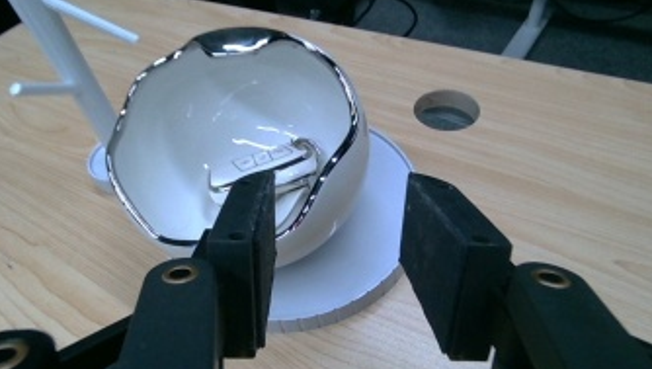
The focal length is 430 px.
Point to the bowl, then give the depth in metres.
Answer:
(215, 145), 0.269 metres

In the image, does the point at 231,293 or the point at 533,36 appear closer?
the point at 231,293

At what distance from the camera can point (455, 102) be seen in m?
0.359

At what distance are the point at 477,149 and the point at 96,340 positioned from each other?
0.289m

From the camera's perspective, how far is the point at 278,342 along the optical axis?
23.0 centimetres

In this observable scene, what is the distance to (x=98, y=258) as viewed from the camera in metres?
0.278

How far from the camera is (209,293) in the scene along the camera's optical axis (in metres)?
0.064

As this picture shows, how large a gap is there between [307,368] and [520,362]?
0.556 ft

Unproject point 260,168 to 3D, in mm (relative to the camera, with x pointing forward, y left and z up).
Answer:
(253, 39, 9)

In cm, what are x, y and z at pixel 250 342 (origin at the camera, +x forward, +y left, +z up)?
(7.8, 1.4, -3.0)

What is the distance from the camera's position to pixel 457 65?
376 mm

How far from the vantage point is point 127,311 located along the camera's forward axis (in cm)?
25.0

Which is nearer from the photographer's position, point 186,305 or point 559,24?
point 186,305

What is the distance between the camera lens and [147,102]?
0.237 metres

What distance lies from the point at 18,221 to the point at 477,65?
1.283 ft

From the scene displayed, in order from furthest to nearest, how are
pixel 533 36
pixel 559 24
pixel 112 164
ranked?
pixel 559 24
pixel 533 36
pixel 112 164

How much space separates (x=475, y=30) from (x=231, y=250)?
167.6 centimetres

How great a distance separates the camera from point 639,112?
317mm
